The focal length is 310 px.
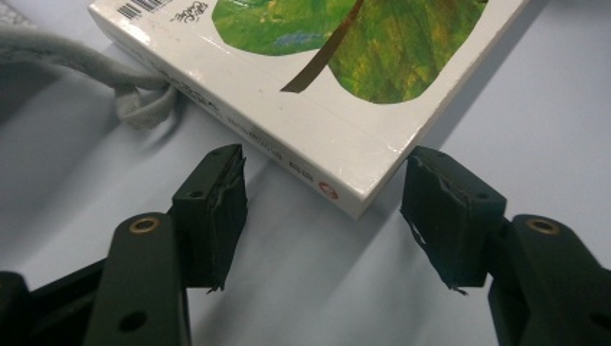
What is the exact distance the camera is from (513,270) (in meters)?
0.06

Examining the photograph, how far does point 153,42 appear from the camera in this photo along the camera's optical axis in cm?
11.0

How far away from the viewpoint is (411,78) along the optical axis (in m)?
0.10

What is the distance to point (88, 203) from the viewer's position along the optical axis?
11.0 centimetres

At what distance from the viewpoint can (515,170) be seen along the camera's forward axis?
0.399 ft

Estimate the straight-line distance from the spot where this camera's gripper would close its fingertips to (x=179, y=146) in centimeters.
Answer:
5.9

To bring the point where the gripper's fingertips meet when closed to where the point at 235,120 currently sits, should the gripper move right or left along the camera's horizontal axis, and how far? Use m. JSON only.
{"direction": "left", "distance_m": 0.032}

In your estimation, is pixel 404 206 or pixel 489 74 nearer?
pixel 404 206

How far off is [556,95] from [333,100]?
108mm

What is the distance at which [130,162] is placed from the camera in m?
0.12

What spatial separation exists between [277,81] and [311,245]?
0.06m

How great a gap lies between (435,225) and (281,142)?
47mm

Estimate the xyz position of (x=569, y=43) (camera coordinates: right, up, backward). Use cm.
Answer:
(12.2, 6.0, -14.4)

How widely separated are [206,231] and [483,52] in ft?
0.35

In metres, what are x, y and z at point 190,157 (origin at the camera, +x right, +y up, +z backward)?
(-0.043, 0.006, -0.117)

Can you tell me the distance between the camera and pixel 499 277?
0.07m

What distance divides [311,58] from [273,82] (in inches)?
0.62

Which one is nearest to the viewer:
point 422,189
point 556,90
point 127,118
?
point 422,189

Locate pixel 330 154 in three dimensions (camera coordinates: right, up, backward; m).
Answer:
(0.007, 0.005, -0.088)

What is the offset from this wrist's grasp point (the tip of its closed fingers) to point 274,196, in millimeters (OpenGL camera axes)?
(-21, -7, -3)

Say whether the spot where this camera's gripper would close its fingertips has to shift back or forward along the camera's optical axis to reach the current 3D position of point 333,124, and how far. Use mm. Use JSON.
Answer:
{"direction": "back", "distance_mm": 20}

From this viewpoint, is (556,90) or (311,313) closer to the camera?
(311,313)

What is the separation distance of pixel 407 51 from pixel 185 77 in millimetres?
73

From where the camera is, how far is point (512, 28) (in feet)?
0.48

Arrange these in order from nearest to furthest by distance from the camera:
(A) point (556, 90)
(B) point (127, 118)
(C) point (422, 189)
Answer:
(C) point (422, 189) < (B) point (127, 118) < (A) point (556, 90)

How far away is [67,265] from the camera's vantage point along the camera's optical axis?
0.10 meters
